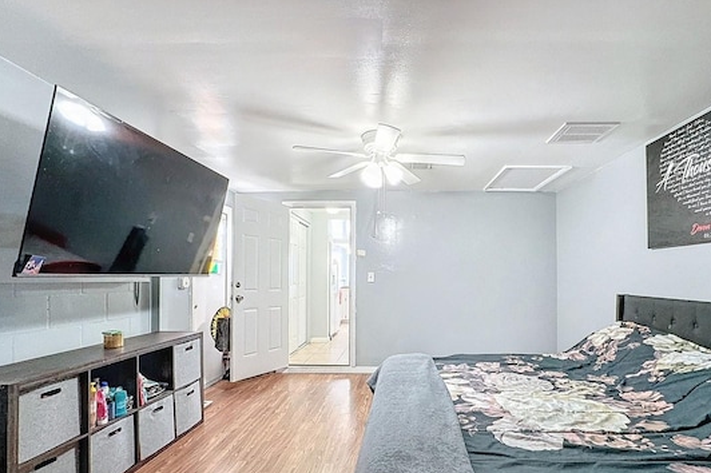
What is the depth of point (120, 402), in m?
2.510
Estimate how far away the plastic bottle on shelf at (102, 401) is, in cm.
236.9
